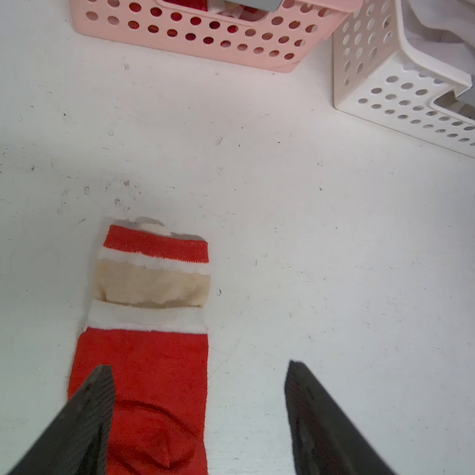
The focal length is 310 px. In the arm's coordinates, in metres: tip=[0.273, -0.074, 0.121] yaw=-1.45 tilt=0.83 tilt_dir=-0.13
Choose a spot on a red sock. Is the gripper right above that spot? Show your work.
Red sock: at (148, 352)
Spot straight below the gripper: (157, 348)
Gap right in the image ≈ -0.006 m
Gap up in the image ≈ -0.001 m
Image right, in the arm's axes = (cos(yaw), sin(yaw)) = (cos(-1.45), sin(-1.45)) = (0.121, -0.993)
Image up, in the arm's axes = (-sin(yaw), cos(yaw)) = (0.993, 0.121)
Move = gap right × image right + gap up × image up = -0.006 × (0.121, -0.993) + (-0.001) × (0.993, 0.121) = (-0.002, 0.006) m
New position = tip + move = (0.273, -0.074) + (-0.002, 0.006) = (0.271, -0.068) m
Distance to move = √((-0.002)² + 0.006²) = 0.006 m
Lined up (within 0.02 m)? 0.006 < 0.02, so yes
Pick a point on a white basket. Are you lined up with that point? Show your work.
White basket: at (387, 115)
Spot straight below the gripper: (157, 348)
Gap right in the image ≈ 0.202 m
Gap up in the image ≈ 0.183 m
Image right, in the arm's axes = (cos(yaw), sin(yaw)) = (cos(-1.45), sin(-1.45)) = (0.121, -0.993)
Image up, in the arm's axes = (-sin(yaw), cos(yaw)) = (0.993, 0.121)
Move = gap right × image right + gap up × image up = 0.202 × (0.121, -0.993) + 0.183 × (0.993, 0.121) = (0.206, -0.178) m
New position = tip + move = (0.273, -0.074) + (0.206, -0.178) = (0.479, -0.252) m
Distance to move = √(0.206² + (-0.178)²) = 0.272 m
Lined up (within 0.02 m)? 0.272 ≥ 0.02, so no
